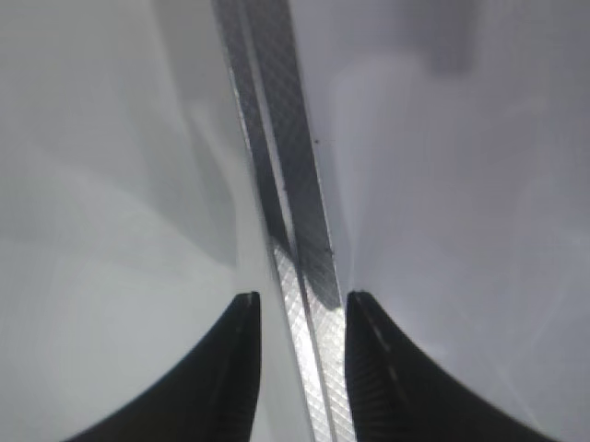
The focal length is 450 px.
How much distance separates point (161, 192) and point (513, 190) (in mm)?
122

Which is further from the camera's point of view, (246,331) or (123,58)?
(123,58)

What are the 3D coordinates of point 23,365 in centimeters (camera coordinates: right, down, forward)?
(-10.7, 6.3, 18.0)

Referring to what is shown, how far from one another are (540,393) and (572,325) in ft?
0.110

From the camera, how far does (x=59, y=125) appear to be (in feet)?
0.489

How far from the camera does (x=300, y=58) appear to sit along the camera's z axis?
14.0 centimetres

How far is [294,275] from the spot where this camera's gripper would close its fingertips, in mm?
47

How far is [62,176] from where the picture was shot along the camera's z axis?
155 mm

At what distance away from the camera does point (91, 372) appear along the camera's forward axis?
0.600 feet

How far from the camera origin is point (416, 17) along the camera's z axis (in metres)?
0.139

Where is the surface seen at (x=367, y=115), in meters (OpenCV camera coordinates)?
(0.023, -0.029, 0.147)

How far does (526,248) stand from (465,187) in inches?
1.35

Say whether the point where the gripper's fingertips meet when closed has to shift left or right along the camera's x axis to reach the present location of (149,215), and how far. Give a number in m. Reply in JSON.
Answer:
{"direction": "left", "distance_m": 0.054}

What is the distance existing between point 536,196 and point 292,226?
0.280 feet

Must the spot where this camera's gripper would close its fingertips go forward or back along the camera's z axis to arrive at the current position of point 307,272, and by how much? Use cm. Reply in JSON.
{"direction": "forward", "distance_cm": 4.5}

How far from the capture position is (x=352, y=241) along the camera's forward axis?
0.162 m

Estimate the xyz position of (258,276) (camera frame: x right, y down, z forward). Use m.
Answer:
(-0.014, 0.027, 0.171)

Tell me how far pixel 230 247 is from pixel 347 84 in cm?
7.1

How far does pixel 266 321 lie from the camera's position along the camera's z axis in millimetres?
176

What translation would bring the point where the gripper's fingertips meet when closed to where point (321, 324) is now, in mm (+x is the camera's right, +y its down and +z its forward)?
(7, 10, 52)

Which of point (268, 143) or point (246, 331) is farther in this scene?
point (268, 143)

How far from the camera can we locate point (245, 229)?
0.164 meters

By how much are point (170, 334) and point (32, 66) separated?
10.6 cm

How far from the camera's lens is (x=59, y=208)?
159 mm

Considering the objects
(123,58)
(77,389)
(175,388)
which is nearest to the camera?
(175,388)

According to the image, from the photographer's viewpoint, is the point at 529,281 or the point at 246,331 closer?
the point at 246,331

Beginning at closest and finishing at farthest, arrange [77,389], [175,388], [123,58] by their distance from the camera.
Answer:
[175,388] → [123,58] → [77,389]
